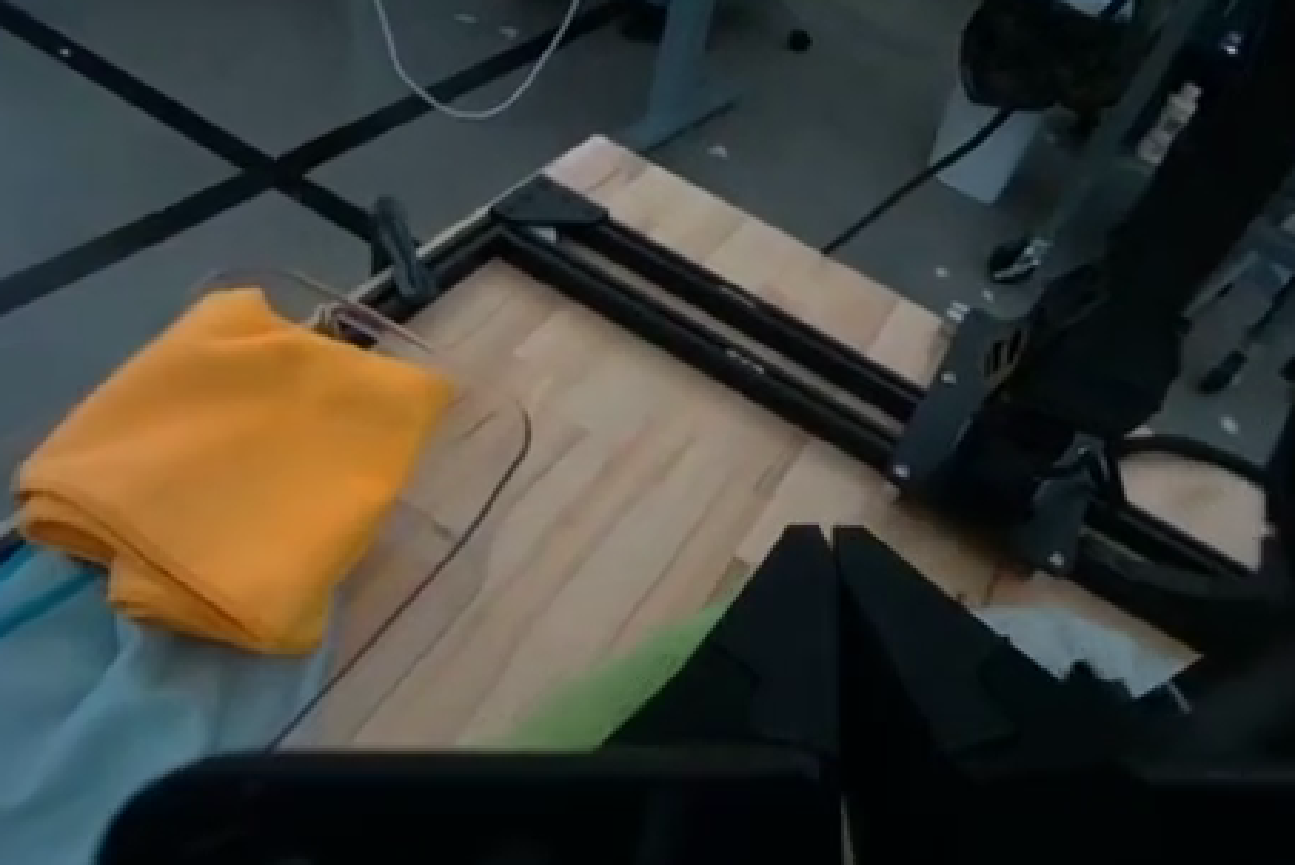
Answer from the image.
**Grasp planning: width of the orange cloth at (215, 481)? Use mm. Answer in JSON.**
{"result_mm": 124}

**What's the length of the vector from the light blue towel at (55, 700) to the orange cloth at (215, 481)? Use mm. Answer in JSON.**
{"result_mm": 96}

